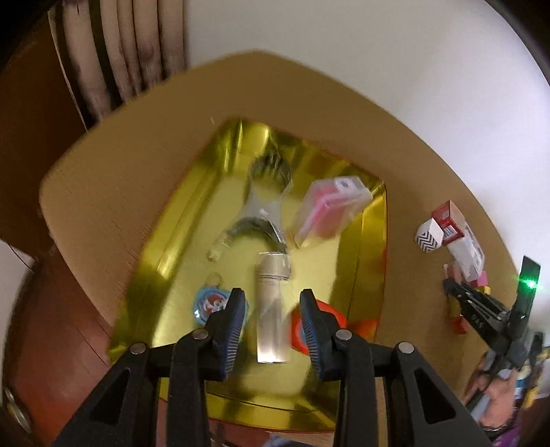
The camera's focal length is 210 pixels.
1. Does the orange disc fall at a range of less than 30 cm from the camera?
Yes.
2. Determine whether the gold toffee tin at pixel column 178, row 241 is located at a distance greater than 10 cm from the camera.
Yes.
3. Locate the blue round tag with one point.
column 210, row 304
